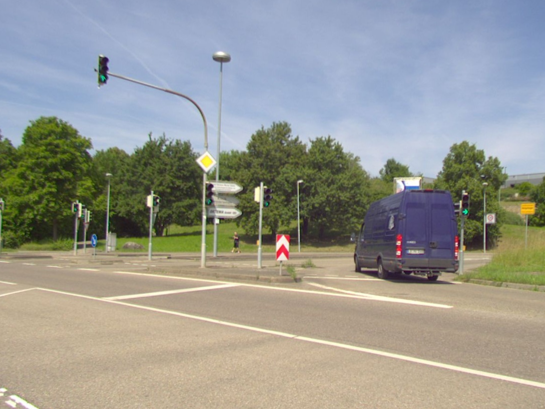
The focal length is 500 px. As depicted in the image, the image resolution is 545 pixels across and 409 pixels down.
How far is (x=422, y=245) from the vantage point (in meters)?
14.0

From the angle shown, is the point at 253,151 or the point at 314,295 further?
the point at 253,151

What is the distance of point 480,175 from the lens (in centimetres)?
4892

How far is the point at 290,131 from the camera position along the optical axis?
55130mm

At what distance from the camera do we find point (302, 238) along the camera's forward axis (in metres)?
55.8

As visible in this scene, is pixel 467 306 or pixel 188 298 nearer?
pixel 467 306

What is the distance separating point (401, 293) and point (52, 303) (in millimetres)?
7828

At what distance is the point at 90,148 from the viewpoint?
61.6 m

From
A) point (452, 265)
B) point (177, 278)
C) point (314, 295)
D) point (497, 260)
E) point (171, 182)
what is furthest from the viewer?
point (171, 182)

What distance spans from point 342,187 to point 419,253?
34.8 meters

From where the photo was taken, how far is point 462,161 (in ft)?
159

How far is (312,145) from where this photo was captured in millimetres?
51834

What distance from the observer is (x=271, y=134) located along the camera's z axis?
53758 mm

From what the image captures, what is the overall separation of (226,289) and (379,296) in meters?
3.97

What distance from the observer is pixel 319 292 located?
11993mm

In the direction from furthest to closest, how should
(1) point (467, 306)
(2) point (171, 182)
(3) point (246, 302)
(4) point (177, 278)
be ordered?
1. (2) point (171, 182)
2. (4) point (177, 278)
3. (3) point (246, 302)
4. (1) point (467, 306)

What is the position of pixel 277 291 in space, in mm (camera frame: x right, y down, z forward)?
(164, 2106, 12437)

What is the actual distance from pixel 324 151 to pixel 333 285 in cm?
3657

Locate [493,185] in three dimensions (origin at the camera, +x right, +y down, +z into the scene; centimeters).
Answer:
(2218, -192, 4843)

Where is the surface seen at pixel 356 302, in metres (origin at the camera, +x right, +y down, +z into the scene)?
(1.77, 1.99, 10.21)

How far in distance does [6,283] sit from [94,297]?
559 centimetres

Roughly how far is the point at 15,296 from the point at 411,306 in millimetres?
9325

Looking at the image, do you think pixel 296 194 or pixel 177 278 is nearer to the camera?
pixel 177 278
